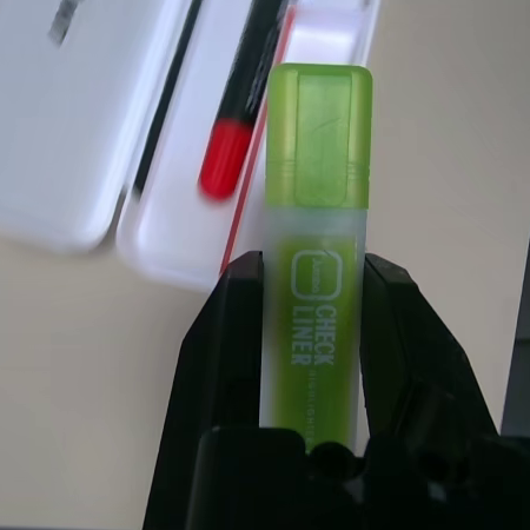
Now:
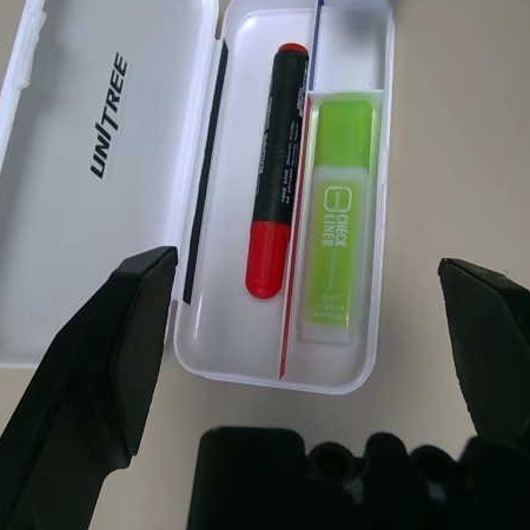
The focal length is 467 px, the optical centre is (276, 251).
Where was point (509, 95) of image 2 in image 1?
[489, 39]
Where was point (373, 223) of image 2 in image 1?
hidden
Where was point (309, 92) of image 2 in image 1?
[292, 3]
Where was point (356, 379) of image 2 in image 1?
hidden
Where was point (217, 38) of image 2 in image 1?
out of view
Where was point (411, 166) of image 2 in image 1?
[382, 94]
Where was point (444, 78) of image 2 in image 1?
[429, 13]
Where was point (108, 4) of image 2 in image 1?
out of view
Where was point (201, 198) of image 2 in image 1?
[167, 95]
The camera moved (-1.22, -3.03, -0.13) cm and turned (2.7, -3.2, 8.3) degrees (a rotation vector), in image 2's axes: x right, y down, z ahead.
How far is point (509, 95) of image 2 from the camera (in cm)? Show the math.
In image 1: (489, 39)
Lens distortion: small
Corrected for the turn = (489, 39) rotated by (-2.7, 3.2, -8.3) degrees = (484, 30)
Parallax in y = 30 - 95 = -65 px
Pixels from centre = 30 - 251 = -221 px
Depth = (focal length * move down - pixels from centre * move ahead) / parallax = (467 * (-3.03) - (-221) * (-0.13)) / (-65) = (-1415.01 - 28.73) / (-65) = -1443.74 / (-65) = 22.2 cm
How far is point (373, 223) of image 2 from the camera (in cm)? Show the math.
In image 1: hidden, so can't triangulate
Estimated depth ~ 20.7 cm
